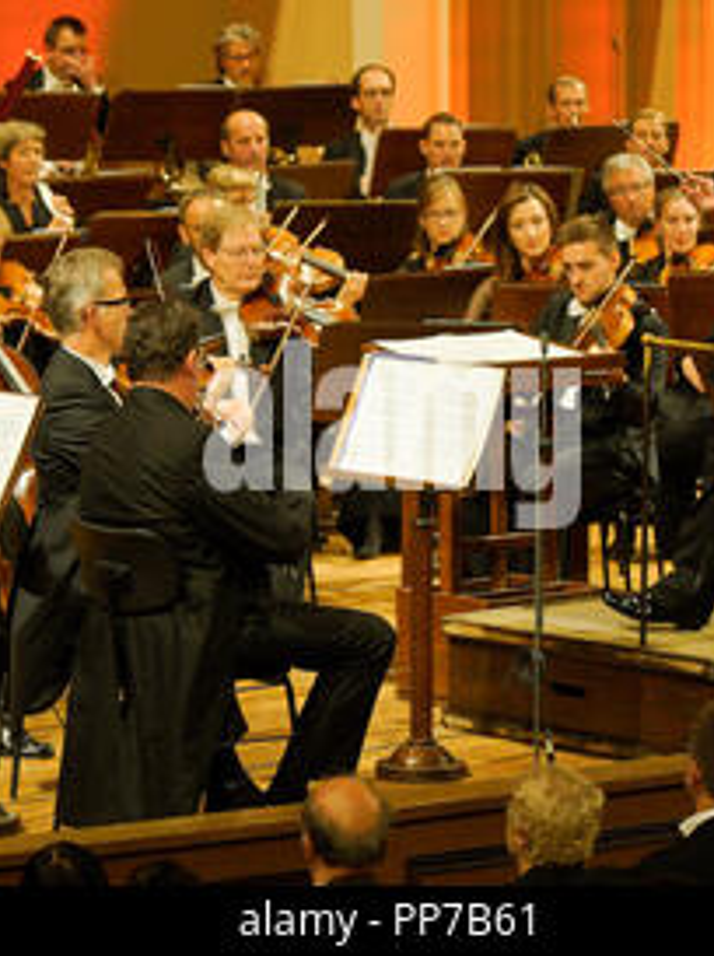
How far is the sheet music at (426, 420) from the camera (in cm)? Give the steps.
Endpoints: (339, 423), (500, 423)
Actual size ≈ 34.3 cm
Apparent size = 500 - 339 = 161 px
Focal length ≈ 5030 px
Depth = focal length · actual size / apparent size = 5030 · 34.3 / 161 = 1071.6 cm
